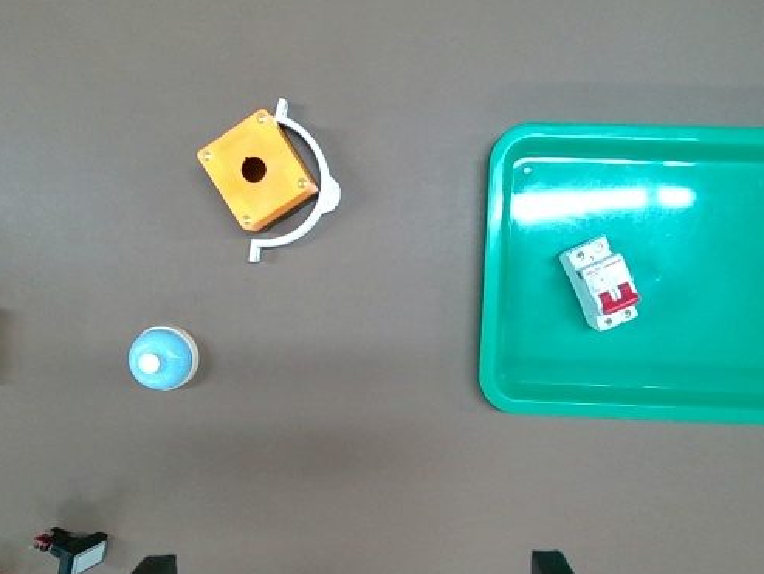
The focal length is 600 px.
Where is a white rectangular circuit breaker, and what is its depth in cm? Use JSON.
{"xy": [598, 273], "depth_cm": 50.5}
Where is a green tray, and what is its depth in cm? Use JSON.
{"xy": [736, 225], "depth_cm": 55.1}
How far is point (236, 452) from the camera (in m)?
0.610
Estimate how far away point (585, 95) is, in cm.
54.4
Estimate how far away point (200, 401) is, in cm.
60.5
